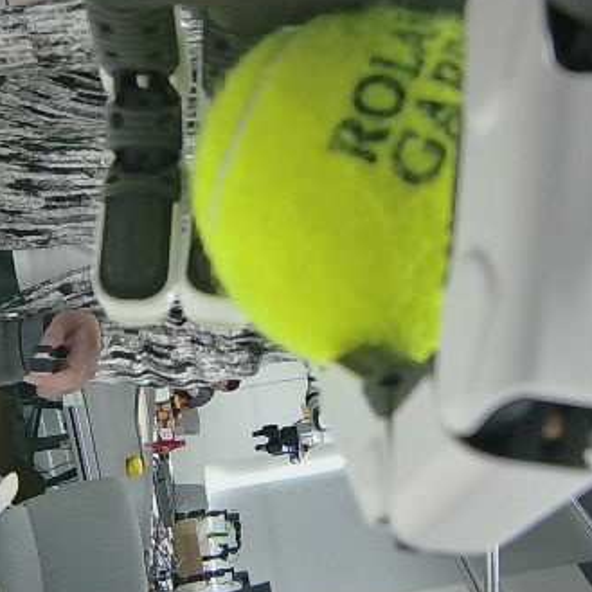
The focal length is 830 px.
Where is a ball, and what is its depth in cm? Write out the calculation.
Position in the image: (331, 132)
Edges: (306, 357), (341, 15)
Apparent size = sqrt((341 - 306)^2 + (357 - 15)^2) = 344 px
Real size ≈ 4.6 cm
Depth = focal length * real size / apparent size = 830 * 4.6 / 344 = 11.1 cm
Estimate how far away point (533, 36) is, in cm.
7.1
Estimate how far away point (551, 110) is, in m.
0.071
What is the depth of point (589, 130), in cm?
7.0
